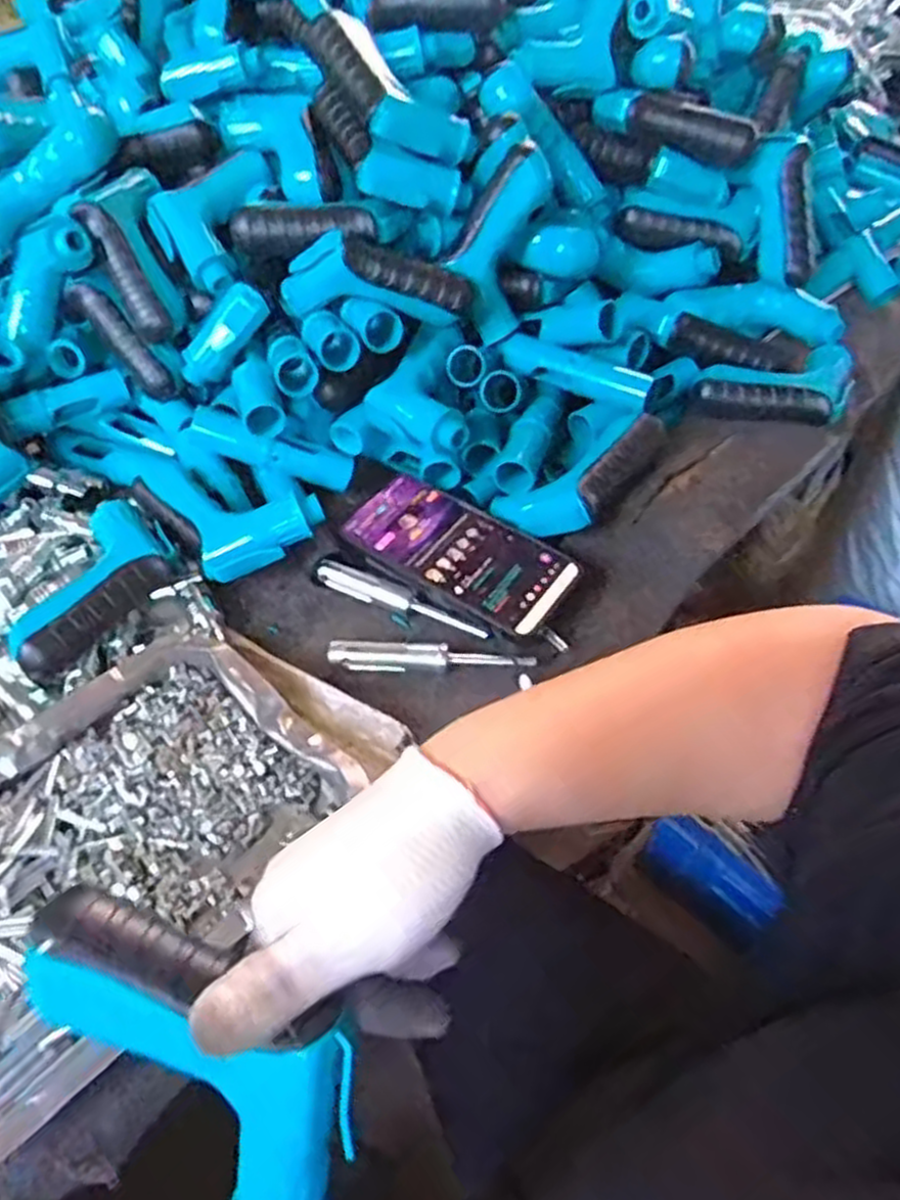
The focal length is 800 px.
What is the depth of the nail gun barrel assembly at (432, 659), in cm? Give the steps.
Edges: (326, 656), (533, 656)
True size across the line of sight ≈ 13.1 cm
Size in the image = 533 − 326 = 207 px
Depth = focal length × true size / size in the image = 800 × 13.1 / 207 = 50.6 cm
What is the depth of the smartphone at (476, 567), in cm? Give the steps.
Edges: (360, 506), (558, 606)
True size across the line of sight ≈ 15.3 cm
Size in the image = √((558 − 360)² + (606 − 506)²) = 222 px
Depth = focal length × true size / size in the image = 800 × 15.3 / 222 = 55.1 cm
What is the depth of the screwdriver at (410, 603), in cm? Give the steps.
Edges: (315, 569), (490, 633)
True size across the line of sight ≈ 12.6 cm
Size in the image = √((490 − 315)² + (633 − 569)²) = 186 px
Depth = focal length × true size / size in the image = 800 × 12.6 / 186 = 54.2 cm
